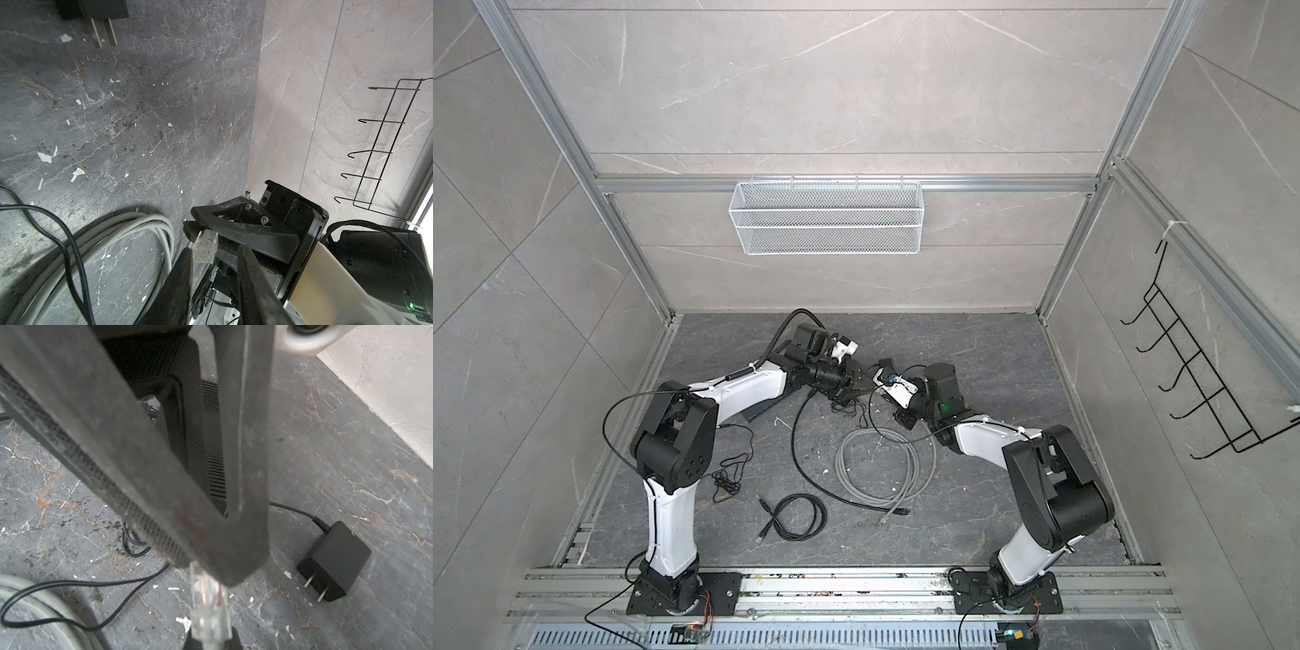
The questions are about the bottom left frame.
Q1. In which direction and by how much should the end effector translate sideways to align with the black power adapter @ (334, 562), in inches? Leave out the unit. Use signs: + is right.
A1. +3.7

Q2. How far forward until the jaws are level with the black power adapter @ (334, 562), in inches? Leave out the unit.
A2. 3.9

